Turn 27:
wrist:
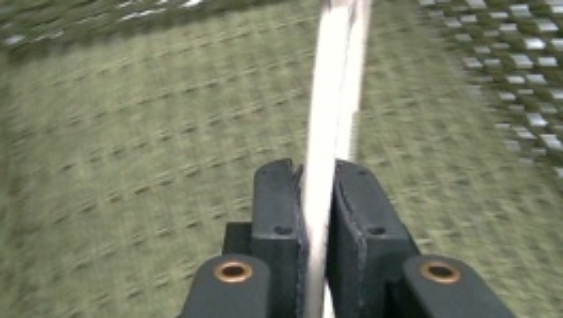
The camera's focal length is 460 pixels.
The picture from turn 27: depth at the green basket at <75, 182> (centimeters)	22.6
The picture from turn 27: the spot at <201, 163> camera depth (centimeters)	23.4
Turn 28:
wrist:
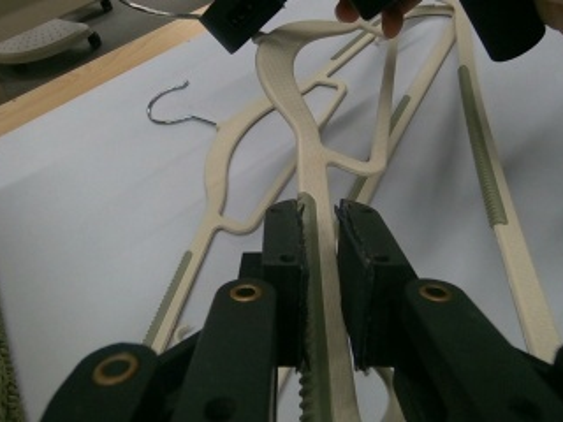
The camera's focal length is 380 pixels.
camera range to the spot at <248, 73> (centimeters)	32.9
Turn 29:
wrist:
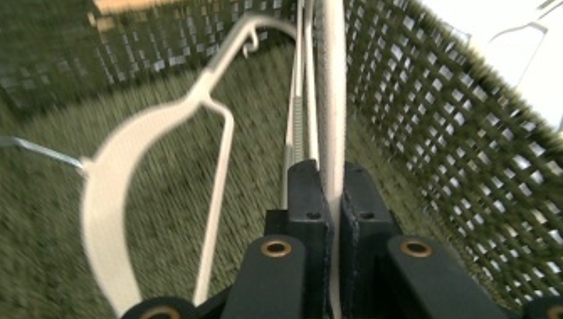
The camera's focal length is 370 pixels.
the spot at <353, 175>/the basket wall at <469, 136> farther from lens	basket wall at <469, 136>
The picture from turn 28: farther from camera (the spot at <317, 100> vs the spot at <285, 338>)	spot at <317, 100>
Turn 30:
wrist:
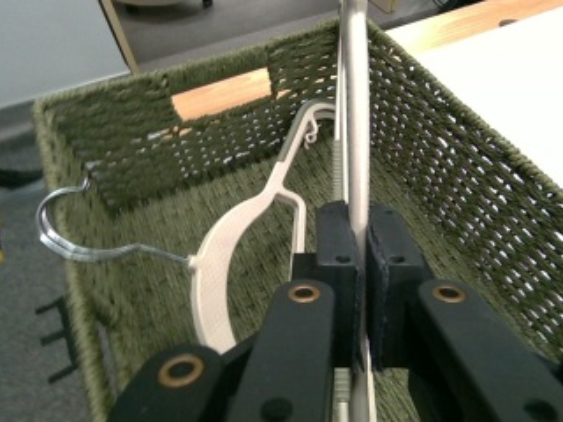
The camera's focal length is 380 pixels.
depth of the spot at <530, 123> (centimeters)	40.6
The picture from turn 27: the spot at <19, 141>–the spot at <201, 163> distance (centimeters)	9.7
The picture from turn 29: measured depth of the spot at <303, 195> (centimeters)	8.9
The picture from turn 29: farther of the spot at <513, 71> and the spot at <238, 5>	spot at <513, 71>
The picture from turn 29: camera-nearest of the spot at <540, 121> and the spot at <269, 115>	spot at <540, 121>
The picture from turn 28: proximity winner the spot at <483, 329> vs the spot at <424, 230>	spot at <483, 329>
